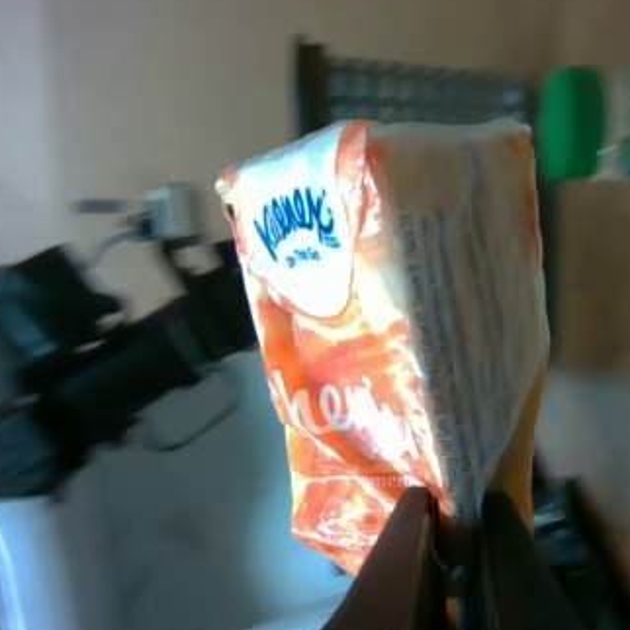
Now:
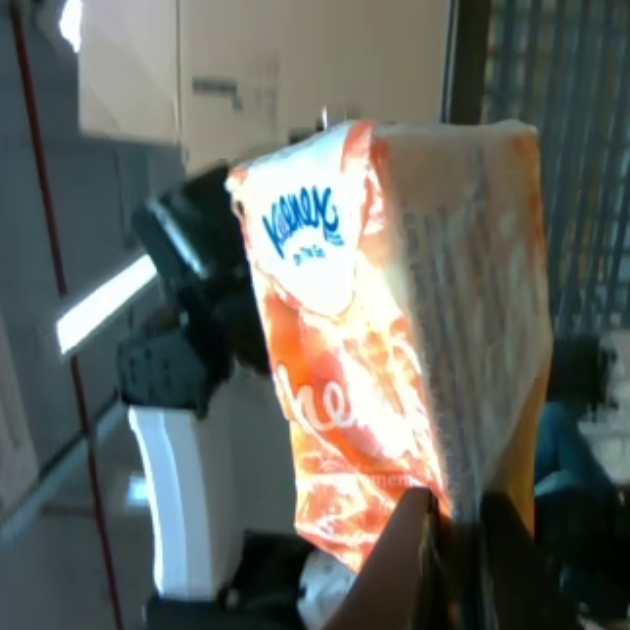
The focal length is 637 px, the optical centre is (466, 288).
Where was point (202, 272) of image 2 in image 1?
[47, 348]
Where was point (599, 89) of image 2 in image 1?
hidden
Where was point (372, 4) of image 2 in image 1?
[249, 119]
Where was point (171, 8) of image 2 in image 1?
[53, 139]
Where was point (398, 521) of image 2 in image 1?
on the gripper
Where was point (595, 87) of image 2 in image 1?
hidden
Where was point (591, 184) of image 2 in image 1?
hidden
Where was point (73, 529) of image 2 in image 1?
out of view
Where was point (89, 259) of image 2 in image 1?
hidden
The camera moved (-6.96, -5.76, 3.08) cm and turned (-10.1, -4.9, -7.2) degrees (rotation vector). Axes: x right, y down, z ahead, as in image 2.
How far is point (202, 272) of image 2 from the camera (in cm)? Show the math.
Same point in image 1: (47, 348)
Lens distortion: small
Corrected for the turn = (47, 348) rotated by (10.1, 4.9, 7.2) degrees = (122, 188)
Shift in y = 188 - 272 = -84 px
Pixels from centre = 188 - 288 = -100 px
Depth = (focal length · move down - pixels from centre · move ahead) / shift = (637 · (-5.76) - (-100) · 3.08) / (-84) = (-3669.12 - (-308)) / (-84) = -3361.12 / (-84) = 40.0 cm
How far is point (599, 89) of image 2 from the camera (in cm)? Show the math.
Same point in image 1: hidden, so can't triangulate
Estimated depth ≈ 59.0 cm
